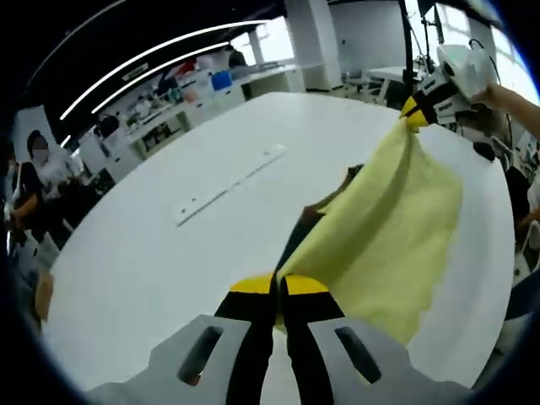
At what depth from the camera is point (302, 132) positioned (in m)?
0.456

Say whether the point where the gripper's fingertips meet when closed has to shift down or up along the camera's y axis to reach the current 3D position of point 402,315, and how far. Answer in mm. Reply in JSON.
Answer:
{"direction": "down", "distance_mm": 65}

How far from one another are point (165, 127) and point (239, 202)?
4696mm

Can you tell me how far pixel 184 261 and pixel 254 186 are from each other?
0.186 meters

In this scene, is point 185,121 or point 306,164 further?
point 185,121

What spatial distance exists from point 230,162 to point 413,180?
383mm

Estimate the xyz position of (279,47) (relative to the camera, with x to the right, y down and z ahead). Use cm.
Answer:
(4.7, -411.3, 362.3)

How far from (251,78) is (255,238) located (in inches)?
109.22

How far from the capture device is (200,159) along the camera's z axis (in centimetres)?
47.9

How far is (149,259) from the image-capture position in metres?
0.257

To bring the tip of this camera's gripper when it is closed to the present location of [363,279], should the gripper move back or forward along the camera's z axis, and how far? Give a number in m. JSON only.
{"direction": "forward", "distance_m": 0.024}

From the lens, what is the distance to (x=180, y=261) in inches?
9.67

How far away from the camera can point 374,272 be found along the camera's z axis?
0.151 m

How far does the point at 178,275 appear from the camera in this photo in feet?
0.745

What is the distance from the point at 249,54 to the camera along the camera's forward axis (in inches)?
164.27

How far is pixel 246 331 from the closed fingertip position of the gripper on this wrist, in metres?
0.072

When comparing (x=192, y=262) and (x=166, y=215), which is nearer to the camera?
(x=192, y=262)

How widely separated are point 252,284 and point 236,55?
411.2 cm

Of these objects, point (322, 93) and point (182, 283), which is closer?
point (182, 283)

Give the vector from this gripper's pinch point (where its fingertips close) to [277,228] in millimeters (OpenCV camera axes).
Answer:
(1, -7, 132)

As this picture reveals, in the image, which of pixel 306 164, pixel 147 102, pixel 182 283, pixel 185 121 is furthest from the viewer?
pixel 147 102

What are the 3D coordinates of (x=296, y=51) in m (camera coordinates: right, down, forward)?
(0.444, -3.513, 3.201)

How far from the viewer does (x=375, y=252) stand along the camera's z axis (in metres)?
0.159

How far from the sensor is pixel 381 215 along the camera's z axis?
0.170 meters

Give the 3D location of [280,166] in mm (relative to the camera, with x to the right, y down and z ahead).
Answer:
(5, -64, 361)

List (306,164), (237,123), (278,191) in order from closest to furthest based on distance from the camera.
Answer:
1. (278,191)
2. (306,164)
3. (237,123)

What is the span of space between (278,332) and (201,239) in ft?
0.616
